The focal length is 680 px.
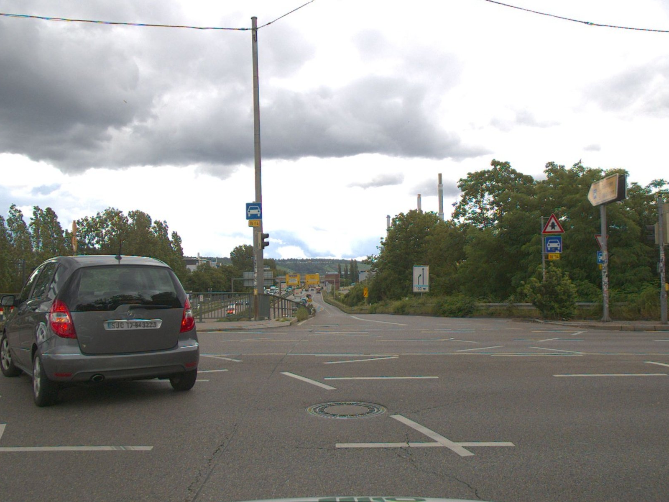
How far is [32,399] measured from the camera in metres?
7.67

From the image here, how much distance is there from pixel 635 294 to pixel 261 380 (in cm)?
2653

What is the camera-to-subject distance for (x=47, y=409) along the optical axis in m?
6.80

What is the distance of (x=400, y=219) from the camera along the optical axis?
3125 inches

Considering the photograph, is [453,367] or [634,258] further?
[634,258]

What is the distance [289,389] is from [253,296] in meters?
17.3

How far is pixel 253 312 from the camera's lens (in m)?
25.2

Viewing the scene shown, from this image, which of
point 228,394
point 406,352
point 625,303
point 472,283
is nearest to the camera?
point 228,394

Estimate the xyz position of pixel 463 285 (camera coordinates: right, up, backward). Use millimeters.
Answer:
(10870, -2828, -57053)

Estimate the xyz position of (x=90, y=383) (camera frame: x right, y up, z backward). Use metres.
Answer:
(-2.44, -1.27, -6.79)

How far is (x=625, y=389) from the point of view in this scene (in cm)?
779

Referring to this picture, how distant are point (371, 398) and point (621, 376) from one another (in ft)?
11.3

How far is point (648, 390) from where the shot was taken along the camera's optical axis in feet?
25.1

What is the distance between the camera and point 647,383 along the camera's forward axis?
822 centimetres

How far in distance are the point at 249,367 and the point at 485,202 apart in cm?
4774

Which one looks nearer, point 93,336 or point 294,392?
point 93,336

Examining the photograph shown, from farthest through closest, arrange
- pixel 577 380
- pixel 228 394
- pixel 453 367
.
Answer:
1. pixel 453 367
2. pixel 577 380
3. pixel 228 394

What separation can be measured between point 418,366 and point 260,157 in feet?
63.3

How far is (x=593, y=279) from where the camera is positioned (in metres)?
35.3

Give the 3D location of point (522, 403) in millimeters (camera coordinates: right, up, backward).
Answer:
(1955, -1516, -7025)

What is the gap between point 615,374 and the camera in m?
8.81

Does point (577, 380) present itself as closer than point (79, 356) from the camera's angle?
No

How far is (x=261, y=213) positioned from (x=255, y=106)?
5.32 m
